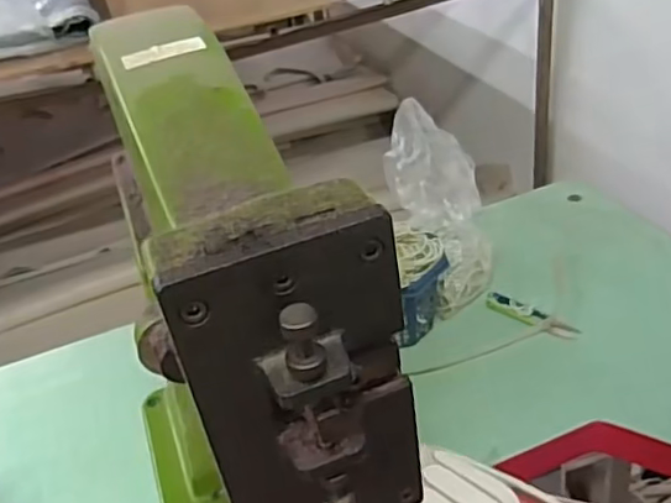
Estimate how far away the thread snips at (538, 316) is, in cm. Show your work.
Endpoints: (486, 297), (577, 335)
Real size ≈ 10.3 cm
Size in the image = √((577 − 486)² + (335 − 297)²) = 99 px
Focal length ≈ 710 px
Depth = focal length × real size ÷ size in the image = 710 × 10.3 ÷ 99 = 73.9 cm
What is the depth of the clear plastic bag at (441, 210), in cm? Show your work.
Endpoints: (402, 100), (481, 296)
Real size ≈ 24.7 cm
Size in the image = √((481 − 402)² + (296 − 100)²) = 211 px
Depth = focal length × real size ÷ size in the image = 710 × 24.7 ÷ 211 = 83.1 cm
